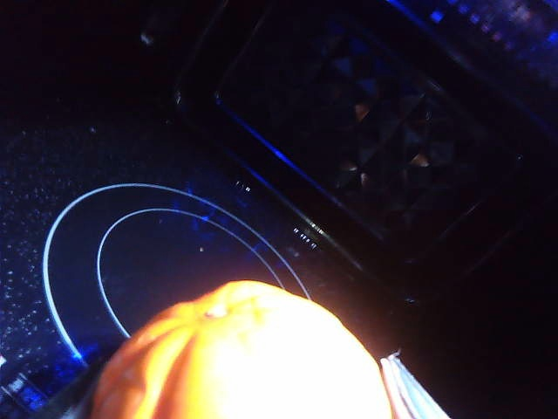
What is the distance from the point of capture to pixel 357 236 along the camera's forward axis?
0.346 metres

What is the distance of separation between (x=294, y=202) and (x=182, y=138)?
109 millimetres

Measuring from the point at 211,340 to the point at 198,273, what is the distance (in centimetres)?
14.2

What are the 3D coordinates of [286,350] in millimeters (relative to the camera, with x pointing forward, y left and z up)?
(76, 0, -27)

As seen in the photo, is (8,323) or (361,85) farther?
(361,85)

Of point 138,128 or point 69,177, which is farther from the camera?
point 138,128

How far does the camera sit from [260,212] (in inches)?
12.26

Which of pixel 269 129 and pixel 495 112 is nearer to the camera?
pixel 495 112

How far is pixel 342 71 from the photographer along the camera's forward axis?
319 mm

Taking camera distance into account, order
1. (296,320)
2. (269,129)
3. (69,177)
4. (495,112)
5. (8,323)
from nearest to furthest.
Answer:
(296,320) < (8,323) < (69,177) < (495,112) < (269,129)

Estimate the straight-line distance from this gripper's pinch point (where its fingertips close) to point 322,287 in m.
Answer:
0.195

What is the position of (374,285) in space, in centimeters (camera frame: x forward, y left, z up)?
(33.3, -7.6, -6.4)

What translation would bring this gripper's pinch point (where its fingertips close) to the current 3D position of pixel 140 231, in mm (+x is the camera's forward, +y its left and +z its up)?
(113, 66, 25)

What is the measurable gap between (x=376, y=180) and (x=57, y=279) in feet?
0.818

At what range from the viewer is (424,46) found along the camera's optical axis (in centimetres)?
27.6

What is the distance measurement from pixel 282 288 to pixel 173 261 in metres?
0.076

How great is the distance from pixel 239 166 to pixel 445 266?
0.633 ft

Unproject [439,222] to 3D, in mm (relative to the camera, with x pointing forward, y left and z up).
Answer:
(327, -128, -11)

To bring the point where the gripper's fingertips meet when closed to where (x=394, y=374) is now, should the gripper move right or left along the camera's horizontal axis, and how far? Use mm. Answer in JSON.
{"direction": "right", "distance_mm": 35}

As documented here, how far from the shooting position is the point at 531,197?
29.6 cm

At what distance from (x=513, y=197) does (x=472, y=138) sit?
0.179 ft

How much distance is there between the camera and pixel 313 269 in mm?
298

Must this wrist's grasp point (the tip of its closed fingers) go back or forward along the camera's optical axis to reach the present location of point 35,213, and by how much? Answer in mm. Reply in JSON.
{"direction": "forward", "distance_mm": 78}

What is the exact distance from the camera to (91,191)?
208 mm

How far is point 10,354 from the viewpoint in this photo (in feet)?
0.415

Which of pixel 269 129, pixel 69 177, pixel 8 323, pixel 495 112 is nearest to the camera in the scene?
pixel 8 323

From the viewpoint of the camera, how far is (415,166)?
0.322 metres
